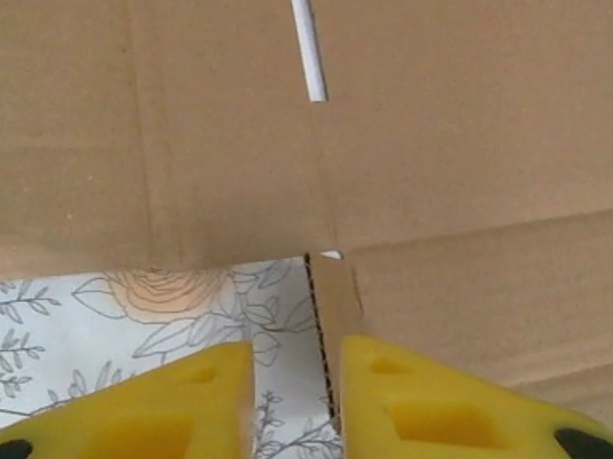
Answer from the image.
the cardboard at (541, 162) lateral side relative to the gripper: right
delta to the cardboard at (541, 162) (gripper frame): right 9.3 cm, down 3.6 cm, forward 13.3 cm
